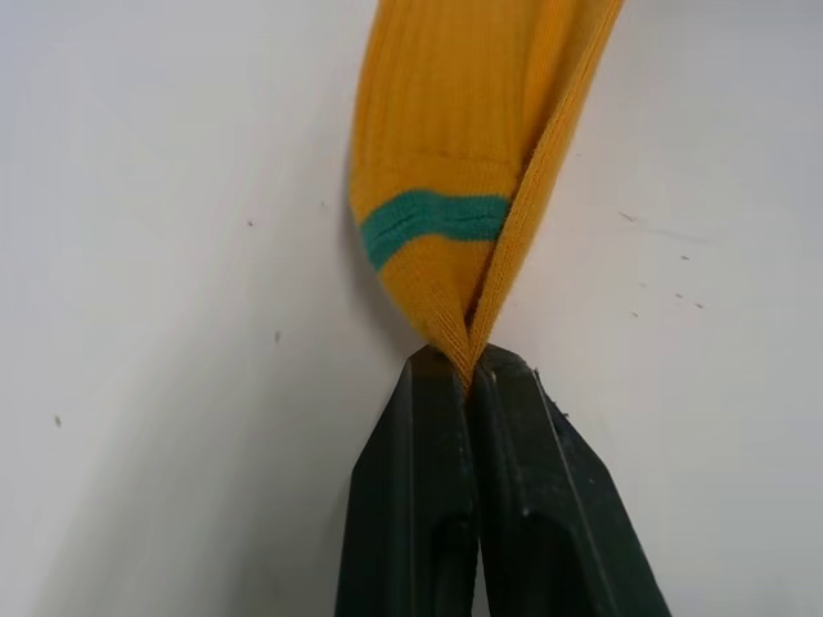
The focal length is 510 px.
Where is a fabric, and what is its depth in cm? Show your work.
Position in the image: (476, 84)
Edges: (354, 122), (547, 194)
Size in pixels = √((547 - 354)² + (194 - 122)²) = 206 px
Real size ≈ 4.4 cm
Depth = focal length × real size / size in pixels = 510 × 4.4 / 206 = 10.9 cm
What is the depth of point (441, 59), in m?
0.12
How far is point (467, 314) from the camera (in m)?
0.09
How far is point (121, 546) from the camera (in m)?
0.10
